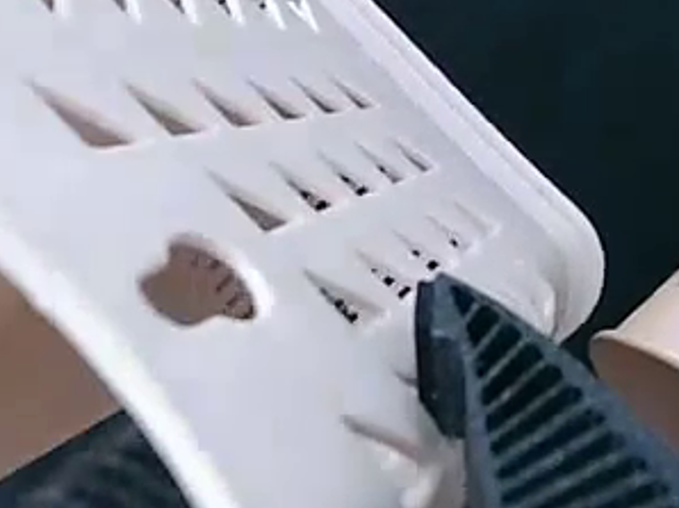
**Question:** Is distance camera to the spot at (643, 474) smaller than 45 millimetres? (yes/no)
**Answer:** No

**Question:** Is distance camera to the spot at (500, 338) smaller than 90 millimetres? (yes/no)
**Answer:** No

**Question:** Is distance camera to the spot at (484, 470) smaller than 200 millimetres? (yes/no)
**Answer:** Yes

